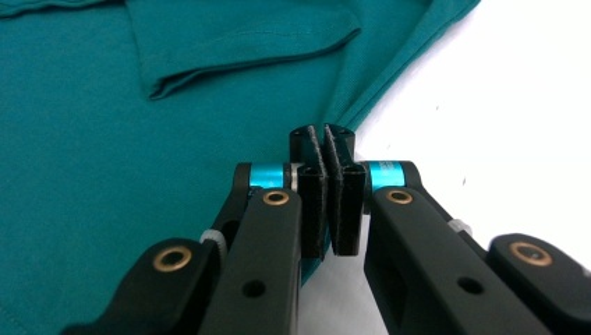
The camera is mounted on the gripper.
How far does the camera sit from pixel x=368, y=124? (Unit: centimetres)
I'd estimate 12.7 centimetres.

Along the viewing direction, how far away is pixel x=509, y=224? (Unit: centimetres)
The depth is 10.1 centimetres.

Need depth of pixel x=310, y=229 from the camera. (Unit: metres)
About 0.091 metres.

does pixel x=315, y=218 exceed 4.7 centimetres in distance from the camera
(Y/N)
Y.

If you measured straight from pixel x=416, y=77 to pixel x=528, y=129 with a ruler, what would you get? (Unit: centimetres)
I get 4.8 centimetres.

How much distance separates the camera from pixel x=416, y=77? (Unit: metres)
About 0.134 metres from the camera.

